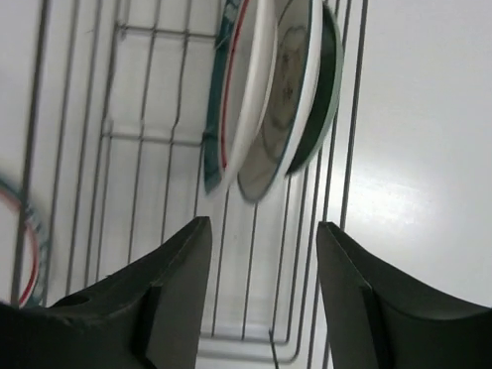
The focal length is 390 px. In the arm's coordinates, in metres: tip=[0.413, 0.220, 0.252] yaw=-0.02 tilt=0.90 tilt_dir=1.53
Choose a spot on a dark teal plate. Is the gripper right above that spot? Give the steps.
Dark teal plate: pixel (326, 99)
Spot straight below the gripper: (258, 203)
Offset right in the image ≈ 0.049 m
Offset up in the image ≈ 0.078 m
Image right, in the arm's axes = (cos(yaw), sin(yaw)) = (cos(-0.02), sin(-0.02)) = (1.000, -0.020)
Image up, in the arm's axes = (-sin(yaw), cos(yaw)) = (0.020, 1.000)
Move = offset right · image right + offset up · image up = 0.049 · (1.000, -0.020) + 0.078 · (0.020, 1.000) = (0.051, 0.077) m
Goal = tip + move = (0.413, 0.220) + (0.051, 0.077) = (0.464, 0.297) m
Length of the move = √(0.051² + 0.077²) = 0.092 m
Lined up (within 0.02 m)? 0.092 ≥ 0.02, so no
